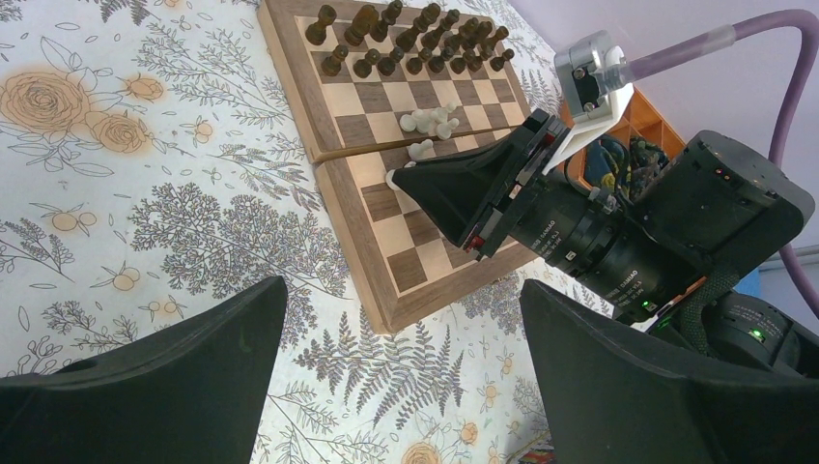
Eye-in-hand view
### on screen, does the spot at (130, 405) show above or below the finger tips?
below

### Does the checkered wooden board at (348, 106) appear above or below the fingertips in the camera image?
above

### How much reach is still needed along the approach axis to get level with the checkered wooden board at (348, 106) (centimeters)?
around 22.6 cm

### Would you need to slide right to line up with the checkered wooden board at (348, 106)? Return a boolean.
false

